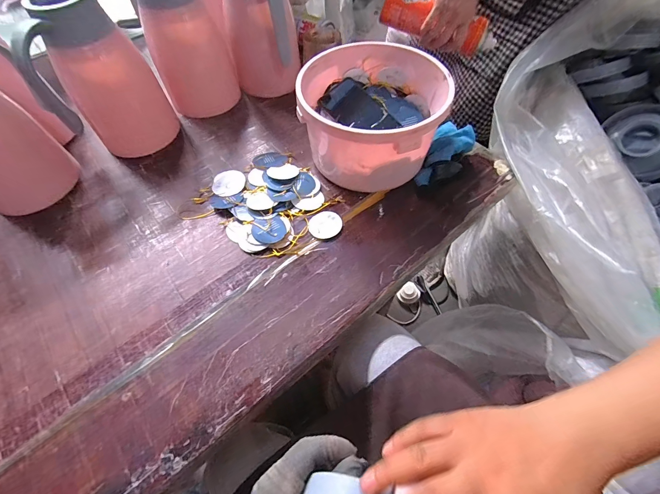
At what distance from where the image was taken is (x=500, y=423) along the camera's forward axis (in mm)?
227

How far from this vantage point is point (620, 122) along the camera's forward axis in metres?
0.615

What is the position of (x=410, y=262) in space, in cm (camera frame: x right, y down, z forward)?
(11.5, 2.2, 45.7)

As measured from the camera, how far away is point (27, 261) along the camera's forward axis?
47.6cm

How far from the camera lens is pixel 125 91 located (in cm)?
53.0

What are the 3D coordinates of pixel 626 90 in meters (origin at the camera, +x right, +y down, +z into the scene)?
(0.623, -0.328, 0.667)

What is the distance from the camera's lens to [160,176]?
0.564 metres

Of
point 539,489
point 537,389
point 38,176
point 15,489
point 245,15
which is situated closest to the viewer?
point 539,489

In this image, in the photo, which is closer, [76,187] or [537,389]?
[76,187]

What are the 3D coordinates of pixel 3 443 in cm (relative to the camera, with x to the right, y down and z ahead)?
(-36.0, 21.7, 35.1)

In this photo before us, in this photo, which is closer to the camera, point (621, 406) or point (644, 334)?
point (621, 406)

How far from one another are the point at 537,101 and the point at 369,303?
0.601m

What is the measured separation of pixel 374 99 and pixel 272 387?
47.0 cm

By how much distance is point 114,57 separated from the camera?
49.4 centimetres

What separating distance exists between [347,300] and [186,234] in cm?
27.0

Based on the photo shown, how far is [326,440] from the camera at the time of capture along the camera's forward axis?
275 millimetres

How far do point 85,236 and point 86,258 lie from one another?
0.144 feet

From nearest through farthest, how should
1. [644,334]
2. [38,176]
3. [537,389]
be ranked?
[644,334] → [38,176] → [537,389]

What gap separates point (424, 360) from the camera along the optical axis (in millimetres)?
424

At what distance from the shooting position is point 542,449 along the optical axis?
20.9cm

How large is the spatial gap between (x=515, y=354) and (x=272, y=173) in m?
0.603

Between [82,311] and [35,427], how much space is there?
13.7 cm

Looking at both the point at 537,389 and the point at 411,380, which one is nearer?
the point at 411,380
